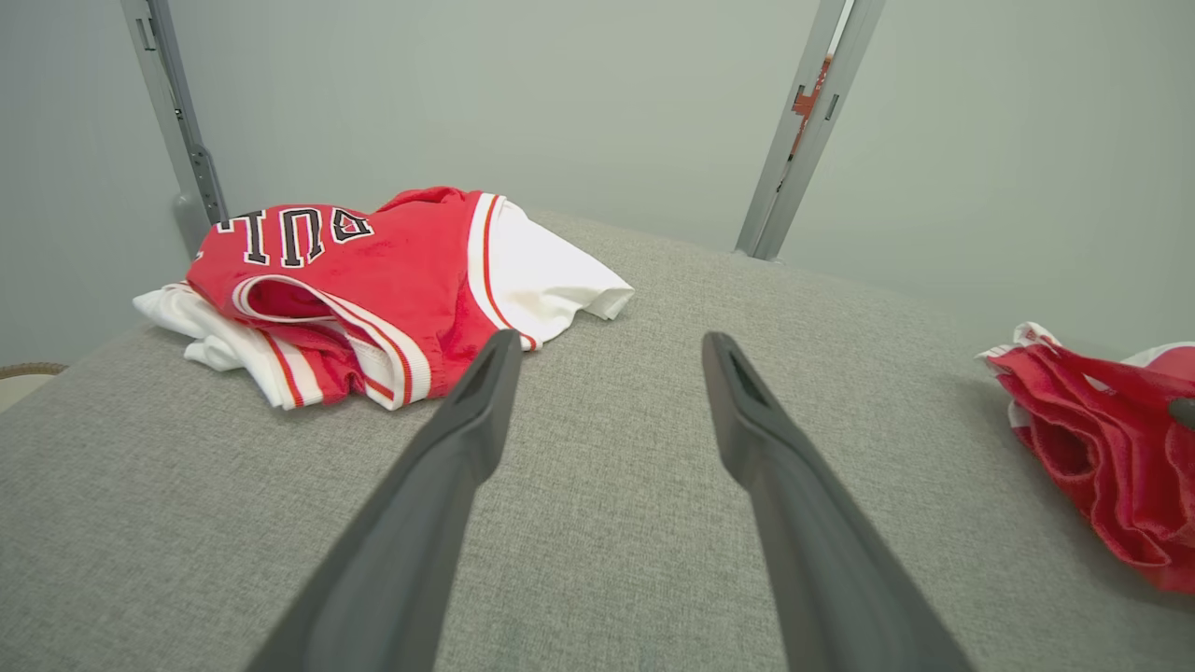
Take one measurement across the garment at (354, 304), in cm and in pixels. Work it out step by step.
Physical size ≈ 25.9 cm
Edges: (164, 327), (615, 274)
Size in pixels = sqrt((615 - 164)^2 + (327 - 274)^2) = 454 px
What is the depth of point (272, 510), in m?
0.18
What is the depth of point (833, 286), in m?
0.42
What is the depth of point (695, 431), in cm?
23.9
